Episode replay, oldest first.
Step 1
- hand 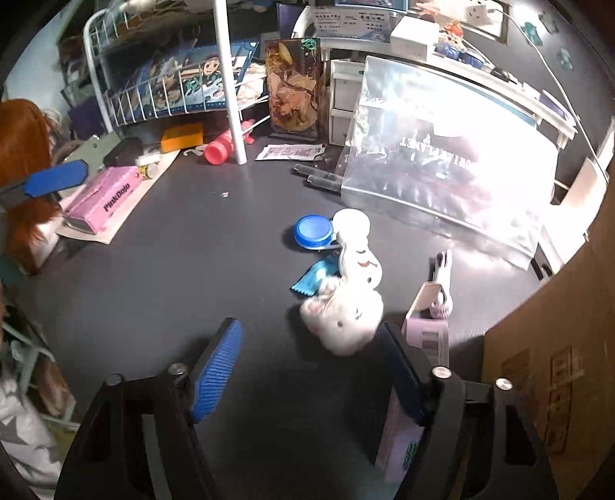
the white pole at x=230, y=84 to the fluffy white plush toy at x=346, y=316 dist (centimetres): 25.0
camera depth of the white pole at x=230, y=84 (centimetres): 19.2
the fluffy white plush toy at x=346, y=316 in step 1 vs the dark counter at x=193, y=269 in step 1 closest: fluffy white plush toy
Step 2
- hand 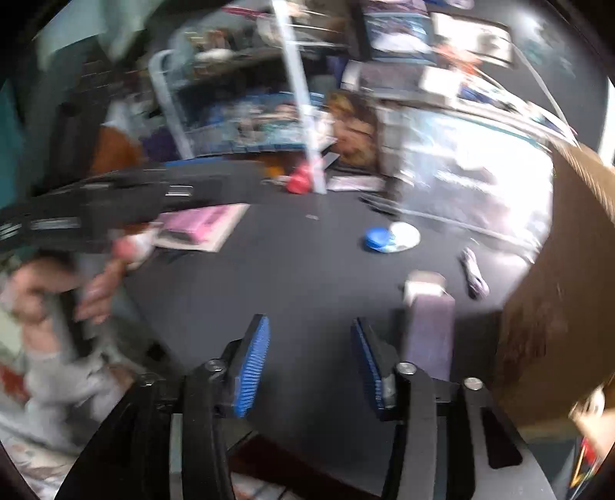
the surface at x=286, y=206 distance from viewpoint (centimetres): 37.7
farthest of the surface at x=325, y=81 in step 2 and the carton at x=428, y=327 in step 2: surface at x=325, y=81 in step 2
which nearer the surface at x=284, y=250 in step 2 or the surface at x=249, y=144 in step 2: surface at x=284, y=250 in step 2
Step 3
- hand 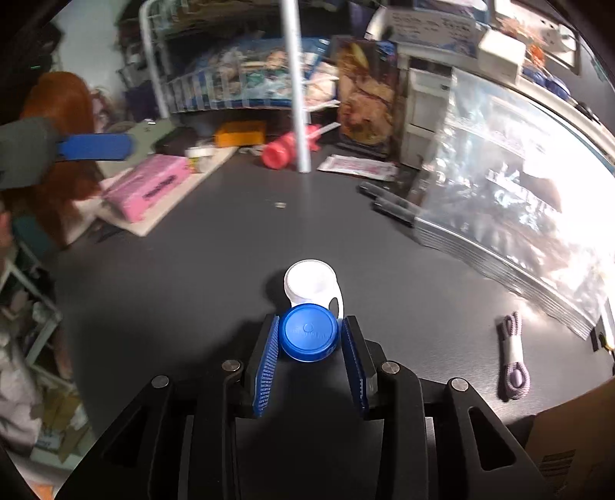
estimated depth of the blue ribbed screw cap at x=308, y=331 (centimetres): 11.2
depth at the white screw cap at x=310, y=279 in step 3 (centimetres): 13.3
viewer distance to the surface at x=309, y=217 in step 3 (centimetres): 20.7
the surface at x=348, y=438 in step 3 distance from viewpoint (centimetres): 9.7
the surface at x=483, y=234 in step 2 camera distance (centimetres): 24.3
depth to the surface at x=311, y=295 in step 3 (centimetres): 12.6
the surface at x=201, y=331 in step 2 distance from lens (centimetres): 24.5
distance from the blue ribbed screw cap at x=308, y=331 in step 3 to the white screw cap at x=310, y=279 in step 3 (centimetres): 3.2
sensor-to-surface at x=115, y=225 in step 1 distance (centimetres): 22.0
